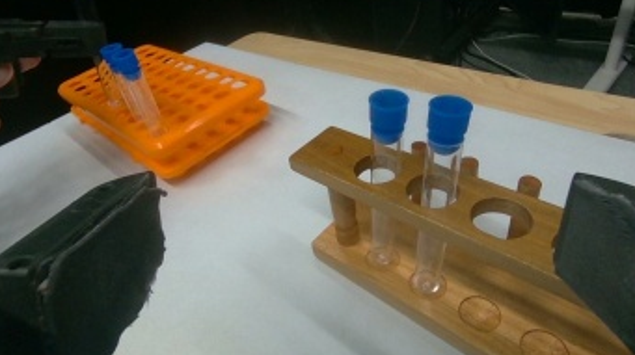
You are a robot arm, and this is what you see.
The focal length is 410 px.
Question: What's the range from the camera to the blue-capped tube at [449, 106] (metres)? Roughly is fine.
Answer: 0.15 metres

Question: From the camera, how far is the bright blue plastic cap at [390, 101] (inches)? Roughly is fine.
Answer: 6 inches

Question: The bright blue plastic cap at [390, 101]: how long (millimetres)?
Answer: 22 millimetres

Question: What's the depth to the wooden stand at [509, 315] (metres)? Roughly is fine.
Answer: 0.20 metres

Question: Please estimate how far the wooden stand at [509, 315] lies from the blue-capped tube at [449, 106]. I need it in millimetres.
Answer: 116 millimetres

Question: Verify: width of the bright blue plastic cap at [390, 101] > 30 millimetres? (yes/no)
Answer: No

